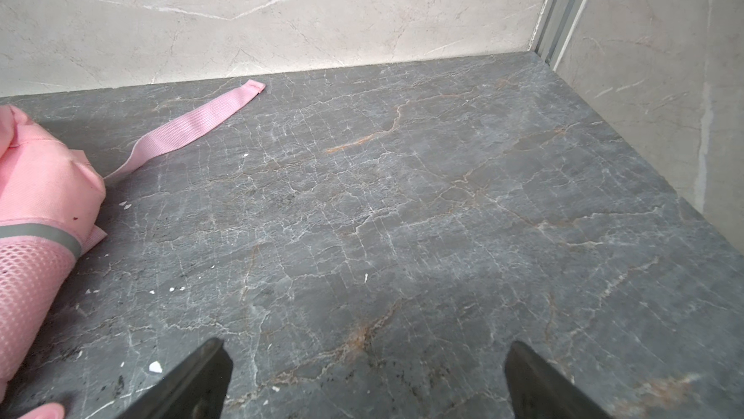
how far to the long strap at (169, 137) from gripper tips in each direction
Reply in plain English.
To land the fingertips on the long strap at (169, 137), translate the gripper 201 millimeters to the left, 2 millimeters up and 225 millimeters forward.
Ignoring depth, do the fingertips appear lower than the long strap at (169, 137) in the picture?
Yes.
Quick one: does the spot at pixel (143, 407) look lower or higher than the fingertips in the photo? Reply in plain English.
In the photo, the spot at pixel (143, 407) appears lower than the fingertips.
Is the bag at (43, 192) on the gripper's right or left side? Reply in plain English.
The bag lies to the gripper's left.
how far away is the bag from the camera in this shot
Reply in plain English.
From the lens, the bag is about 194 millimeters away.
